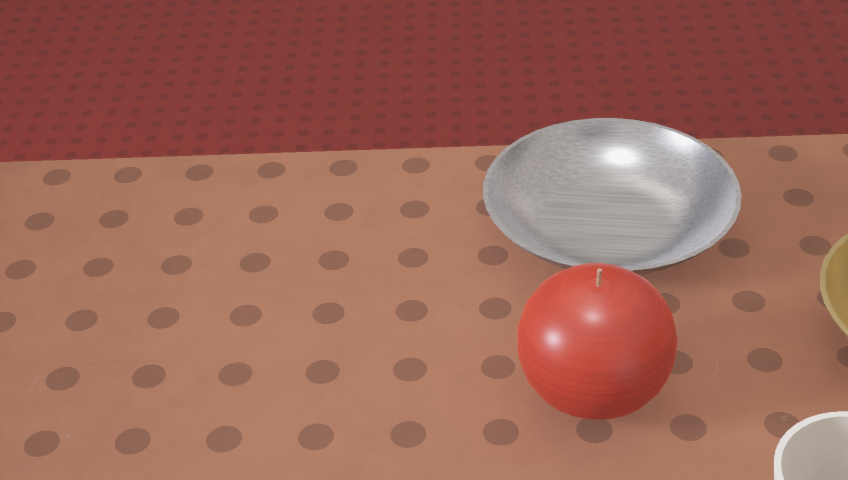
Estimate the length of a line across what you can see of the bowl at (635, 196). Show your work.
True span ≈ 15.7 cm
Edge pixels: (483, 184), (740, 205)
Apparent span = √((740 - 483)² + (205 - 184)²) = 258 px
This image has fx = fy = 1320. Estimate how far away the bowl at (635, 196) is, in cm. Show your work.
Distance = focal length · true span / apparent span = 1320 · 15.7 / 258 = 80.3 cm
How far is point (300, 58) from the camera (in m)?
2.297
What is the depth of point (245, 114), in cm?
216.4
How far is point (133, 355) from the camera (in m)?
0.761
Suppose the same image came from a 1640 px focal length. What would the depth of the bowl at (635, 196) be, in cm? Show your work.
Distance = focal length · true span / apparent span = 1640 · 15.7 / 258 = 99.8 cm
